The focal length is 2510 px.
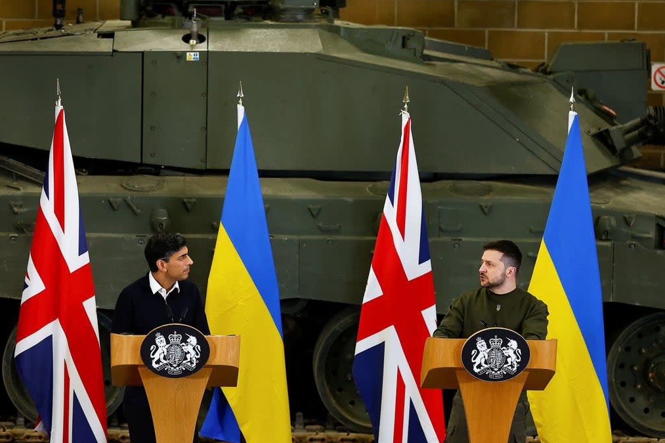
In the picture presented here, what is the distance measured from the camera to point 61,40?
59.3ft

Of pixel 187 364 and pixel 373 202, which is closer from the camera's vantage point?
pixel 187 364

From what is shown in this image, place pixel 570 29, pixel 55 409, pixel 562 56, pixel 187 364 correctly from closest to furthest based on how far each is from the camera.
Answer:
pixel 187 364 → pixel 55 409 → pixel 562 56 → pixel 570 29

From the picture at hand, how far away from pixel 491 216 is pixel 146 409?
485 centimetres

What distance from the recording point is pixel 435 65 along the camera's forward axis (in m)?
18.6

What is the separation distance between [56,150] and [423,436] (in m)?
2.95

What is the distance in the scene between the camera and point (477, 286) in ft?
56.4

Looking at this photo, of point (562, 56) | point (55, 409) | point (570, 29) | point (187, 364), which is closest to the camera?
point (187, 364)

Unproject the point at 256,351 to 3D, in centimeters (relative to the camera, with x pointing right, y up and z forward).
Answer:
(-48, -82, 1592)

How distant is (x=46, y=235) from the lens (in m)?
15.3

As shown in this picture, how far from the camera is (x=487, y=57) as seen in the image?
21062mm

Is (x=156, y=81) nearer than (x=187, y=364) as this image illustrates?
No

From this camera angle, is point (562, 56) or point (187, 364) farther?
point (562, 56)

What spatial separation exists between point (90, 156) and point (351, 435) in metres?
2.69

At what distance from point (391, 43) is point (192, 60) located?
1.82 metres

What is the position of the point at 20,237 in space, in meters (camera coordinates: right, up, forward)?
(-2.11, -0.11, 16.96)

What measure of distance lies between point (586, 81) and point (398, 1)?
6.08 meters

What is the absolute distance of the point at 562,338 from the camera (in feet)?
50.2

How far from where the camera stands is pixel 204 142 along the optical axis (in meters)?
17.7

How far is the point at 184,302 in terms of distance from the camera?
511 inches

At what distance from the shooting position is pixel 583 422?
15354mm

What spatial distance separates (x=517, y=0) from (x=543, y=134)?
9078 mm

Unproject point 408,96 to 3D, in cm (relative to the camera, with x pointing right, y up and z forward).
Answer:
(53, 87, 1745)
